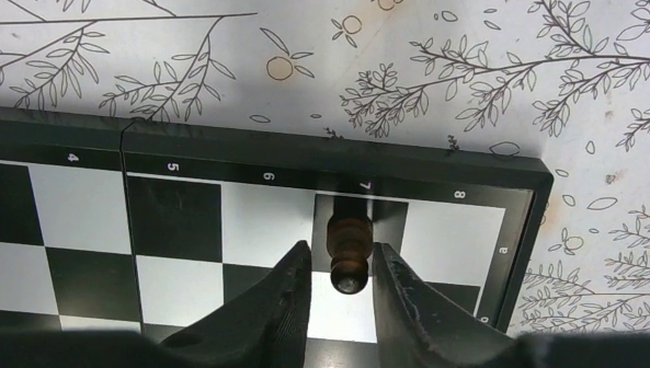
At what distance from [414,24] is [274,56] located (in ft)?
0.152

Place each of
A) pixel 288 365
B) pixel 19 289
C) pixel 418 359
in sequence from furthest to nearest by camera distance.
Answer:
pixel 19 289 → pixel 288 365 → pixel 418 359

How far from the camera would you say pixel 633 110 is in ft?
0.512

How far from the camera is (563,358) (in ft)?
0.104

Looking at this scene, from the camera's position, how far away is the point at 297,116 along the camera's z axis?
165 mm

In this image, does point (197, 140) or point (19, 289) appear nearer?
point (197, 140)

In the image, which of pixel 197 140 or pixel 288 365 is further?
pixel 197 140

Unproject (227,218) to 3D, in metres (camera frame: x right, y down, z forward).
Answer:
(-0.033, 0.012, 0.164)

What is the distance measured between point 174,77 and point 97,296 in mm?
89

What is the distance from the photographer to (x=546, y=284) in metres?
0.188

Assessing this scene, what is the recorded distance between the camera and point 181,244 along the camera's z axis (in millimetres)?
170

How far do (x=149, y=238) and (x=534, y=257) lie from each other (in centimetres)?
14.5

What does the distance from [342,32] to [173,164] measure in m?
0.069

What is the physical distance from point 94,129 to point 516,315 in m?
0.176

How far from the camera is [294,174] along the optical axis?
0.156 metres

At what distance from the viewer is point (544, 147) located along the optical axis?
0.164 metres

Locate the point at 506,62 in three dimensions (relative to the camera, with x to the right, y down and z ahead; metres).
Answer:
(0.059, -0.040, 0.153)

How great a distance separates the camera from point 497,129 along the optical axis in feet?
0.531

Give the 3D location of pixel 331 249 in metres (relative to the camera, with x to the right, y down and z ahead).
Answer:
(0.002, 0.022, 0.157)

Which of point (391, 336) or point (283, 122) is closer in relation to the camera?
point (391, 336)

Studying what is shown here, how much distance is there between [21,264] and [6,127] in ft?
0.174

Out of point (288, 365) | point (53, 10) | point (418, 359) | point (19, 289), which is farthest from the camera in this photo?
point (19, 289)

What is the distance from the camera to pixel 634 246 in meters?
0.178
